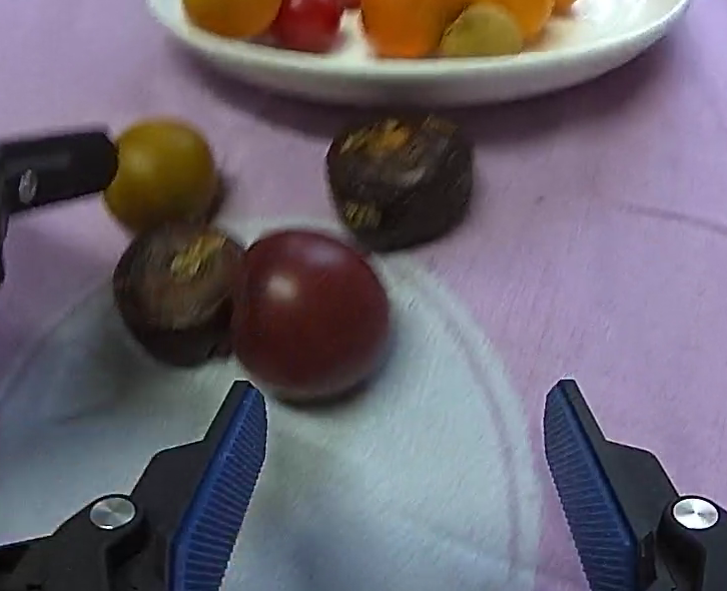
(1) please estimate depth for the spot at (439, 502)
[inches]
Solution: around 5.5 in
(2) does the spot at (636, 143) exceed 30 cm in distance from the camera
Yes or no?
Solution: no
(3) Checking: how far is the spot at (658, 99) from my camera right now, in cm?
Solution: around 21.7 cm
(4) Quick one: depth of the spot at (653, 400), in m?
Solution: around 0.148 m
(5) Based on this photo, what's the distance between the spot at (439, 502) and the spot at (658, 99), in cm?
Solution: around 17.8 cm
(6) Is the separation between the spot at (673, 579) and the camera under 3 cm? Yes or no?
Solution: no
